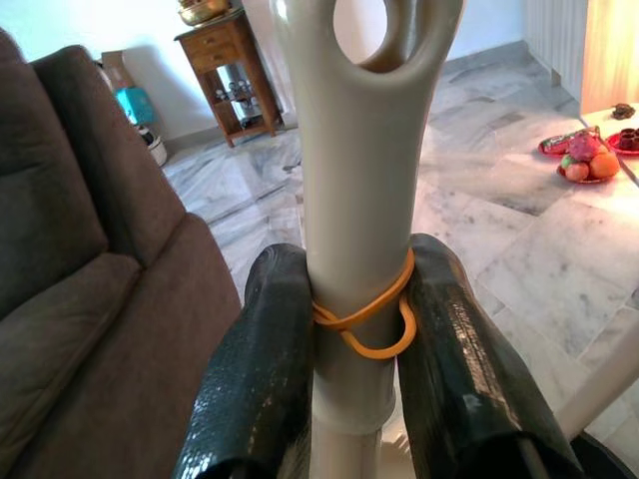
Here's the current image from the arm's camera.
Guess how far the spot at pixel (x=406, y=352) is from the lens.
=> I'd say 2.8 in.
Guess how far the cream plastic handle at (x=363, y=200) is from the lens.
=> I'd say 2.6 in.
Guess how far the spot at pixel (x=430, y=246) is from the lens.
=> I'd say 3.2 in.
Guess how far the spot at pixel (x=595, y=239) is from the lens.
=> I'd say 42.4 in.
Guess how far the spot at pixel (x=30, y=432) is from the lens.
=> I'd say 19.7 in.
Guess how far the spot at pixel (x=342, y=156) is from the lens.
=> I'd say 2.5 in.
